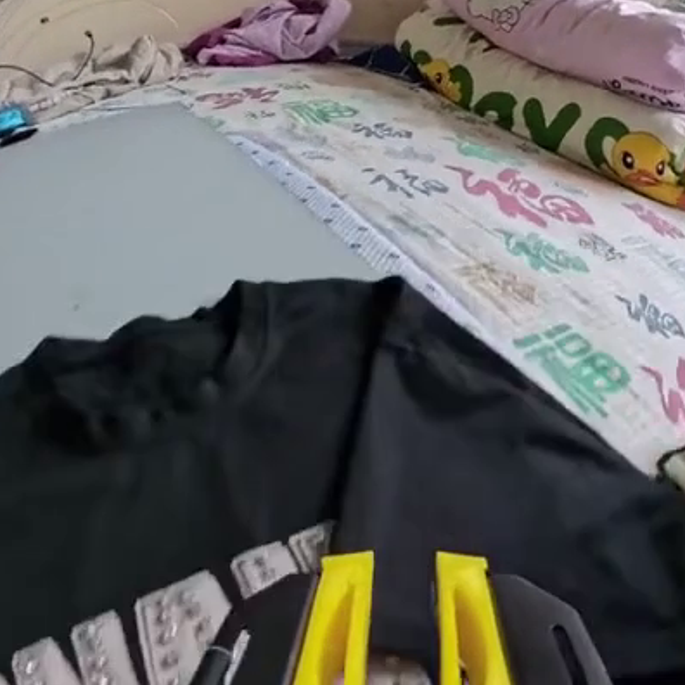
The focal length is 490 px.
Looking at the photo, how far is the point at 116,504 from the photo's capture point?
276mm

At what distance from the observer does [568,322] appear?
505 mm

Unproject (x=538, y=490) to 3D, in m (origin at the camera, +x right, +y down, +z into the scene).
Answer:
(0.130, 0.092, 0.295)

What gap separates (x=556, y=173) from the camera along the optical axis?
0.989 metres

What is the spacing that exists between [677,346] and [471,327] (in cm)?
27.4

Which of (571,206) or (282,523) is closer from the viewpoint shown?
(282,523)

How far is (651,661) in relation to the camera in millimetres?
201

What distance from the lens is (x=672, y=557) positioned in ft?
0.852

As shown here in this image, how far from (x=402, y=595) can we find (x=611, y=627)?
0.432ft

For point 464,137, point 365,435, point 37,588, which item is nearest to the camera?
point 37,588

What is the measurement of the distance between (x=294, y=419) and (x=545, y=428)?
0.181 m

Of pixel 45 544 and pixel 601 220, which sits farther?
pixel 601 220

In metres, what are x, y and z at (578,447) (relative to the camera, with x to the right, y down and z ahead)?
(0.172, 0.067, 0.325)

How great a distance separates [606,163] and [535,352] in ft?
2.770

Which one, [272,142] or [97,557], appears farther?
[272,142]

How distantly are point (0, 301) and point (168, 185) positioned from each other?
29.4cm

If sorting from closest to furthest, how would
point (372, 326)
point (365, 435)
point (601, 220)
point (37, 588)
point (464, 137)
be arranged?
point (37, 588), point (365, 435), point (372, 326), point (601, 220), point (464, 137)

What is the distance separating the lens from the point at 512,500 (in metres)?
0.288

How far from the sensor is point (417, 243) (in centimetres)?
59.2

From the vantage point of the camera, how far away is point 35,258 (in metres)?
0.534

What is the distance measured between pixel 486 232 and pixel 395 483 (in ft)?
1.497

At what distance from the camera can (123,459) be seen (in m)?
0.303

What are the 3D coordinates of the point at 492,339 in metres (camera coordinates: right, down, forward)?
(0.140, -0.007, 0.460)
